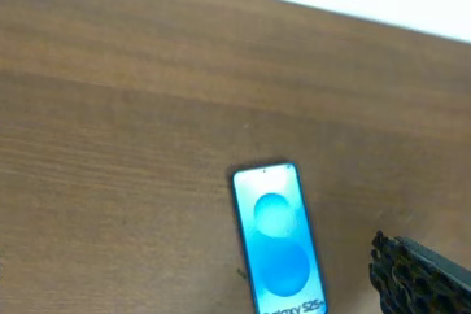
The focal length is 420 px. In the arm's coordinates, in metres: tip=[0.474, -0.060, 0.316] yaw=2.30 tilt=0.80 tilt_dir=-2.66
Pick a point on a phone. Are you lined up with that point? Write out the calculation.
Phone: at (275, 231)
Going straight down, the gripper lands at: (103, 245)
Error right in the image ≈ 0.173 m
Error up in the image ≈ 0.015 m
Image right, in the arm's axes = (cos(yaw), sin(yaw)) = (cos(2.30), sin(2.30)) = (-0.666, 0.746)
Image up, in the arm's axes = (-sin(yaw), cos(yaw)) = (-0.746, -0.666)
Move = error right · image right + error up · image up = 0.173 · (-0.666, 0.746) + 0.015 · (-0.746, -0.666) = (-0.126, 0.119) m
New position = tip + move = (0.474, -0.060) + (-0.126, 0.119) = (0.348, 0.059) m
Distance to move = √((-0.126)² + 0.119²) = 0.173 m
Lined up (within 0.02 m)? 0.173 ≥ 0.02, so no
